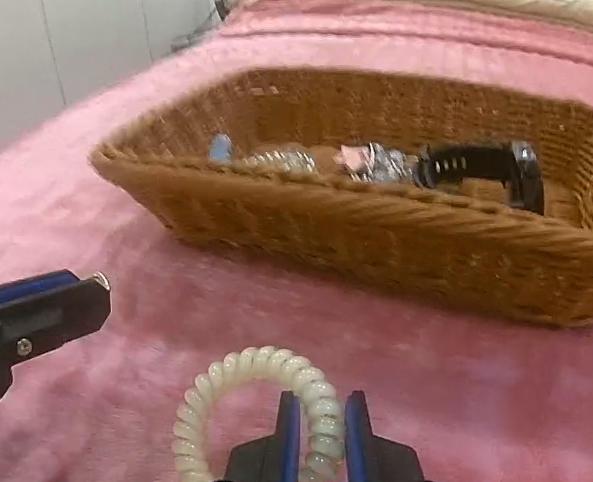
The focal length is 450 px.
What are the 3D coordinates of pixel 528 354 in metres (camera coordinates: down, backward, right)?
(0.045, -0.166, 0.097)

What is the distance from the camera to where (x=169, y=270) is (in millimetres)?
236

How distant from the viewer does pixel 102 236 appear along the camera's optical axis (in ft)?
0.90

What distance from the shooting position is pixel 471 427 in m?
0.14

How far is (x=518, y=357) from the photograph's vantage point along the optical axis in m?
0.17

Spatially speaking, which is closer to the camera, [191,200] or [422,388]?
[422,388]

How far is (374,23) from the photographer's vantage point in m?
0.88

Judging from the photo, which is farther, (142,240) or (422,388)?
(142,240)

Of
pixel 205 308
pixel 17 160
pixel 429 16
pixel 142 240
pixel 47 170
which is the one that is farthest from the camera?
pixel 429 16

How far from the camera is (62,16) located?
1.17 m

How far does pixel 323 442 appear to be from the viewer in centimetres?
11.0

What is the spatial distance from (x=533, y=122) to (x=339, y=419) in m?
0.25

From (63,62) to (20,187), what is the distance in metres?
1.12

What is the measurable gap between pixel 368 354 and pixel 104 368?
115mm

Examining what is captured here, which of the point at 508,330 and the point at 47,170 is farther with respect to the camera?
the point at 47,170

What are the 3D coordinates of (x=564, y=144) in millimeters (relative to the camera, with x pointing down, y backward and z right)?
(-71, -261, 177)

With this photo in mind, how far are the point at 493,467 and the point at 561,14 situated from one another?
1073 millimetres

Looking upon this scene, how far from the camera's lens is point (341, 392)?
0.531 ft

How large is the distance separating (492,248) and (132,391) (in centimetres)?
15.2

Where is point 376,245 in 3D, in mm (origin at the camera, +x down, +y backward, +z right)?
(2, -184, 33)

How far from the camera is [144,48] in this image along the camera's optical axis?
156.7cm

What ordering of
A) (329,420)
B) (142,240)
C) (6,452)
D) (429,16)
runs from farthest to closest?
(429,16) → (142,240) → (6,452) → (329,420)

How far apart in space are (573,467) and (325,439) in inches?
3.67
